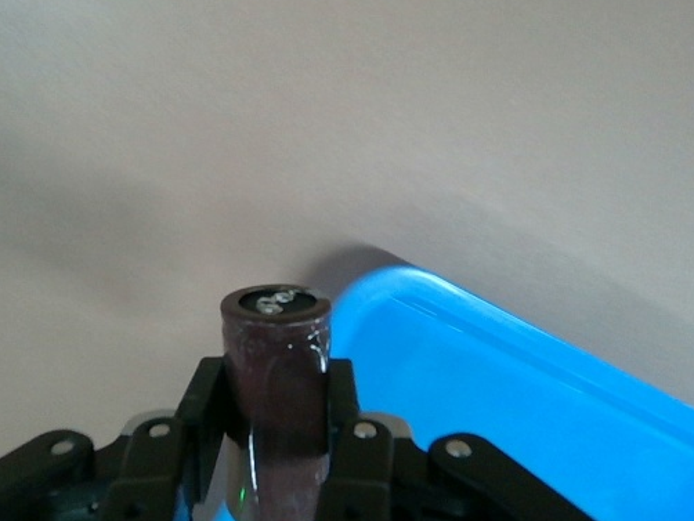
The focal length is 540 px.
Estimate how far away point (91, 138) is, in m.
0.254
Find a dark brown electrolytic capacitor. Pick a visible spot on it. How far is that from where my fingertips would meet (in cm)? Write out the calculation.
Where the fingertips would meet: at (274, 408), depth: about 16.4 cm
Dark brown electrolytic capacitor: at (274, 324), depth: about 13.0 cm
Forward = object depth - fingertip depth = 13.0 - 16.4 = -3.4 cm
Right of the fingertips: about 0.2 cm
Down from the fingertips: about -3.4 cm
Straight-line distance = sqrt(forward^2 + right^2 + down^2) = sqrt((-3.4)^2 + 0.2^2 + (-3.4)^2) = 4.8 cm
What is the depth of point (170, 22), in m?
0.252
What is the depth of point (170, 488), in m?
0.091
